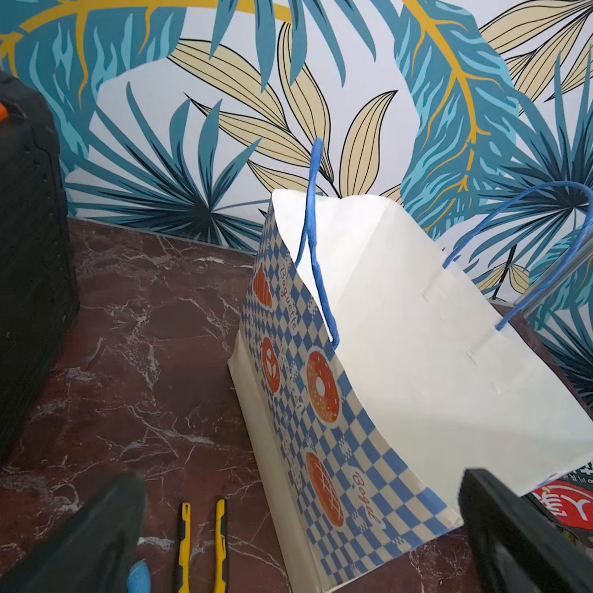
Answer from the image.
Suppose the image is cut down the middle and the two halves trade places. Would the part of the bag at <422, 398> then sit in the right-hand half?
No
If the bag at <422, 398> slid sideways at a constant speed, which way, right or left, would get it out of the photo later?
Left
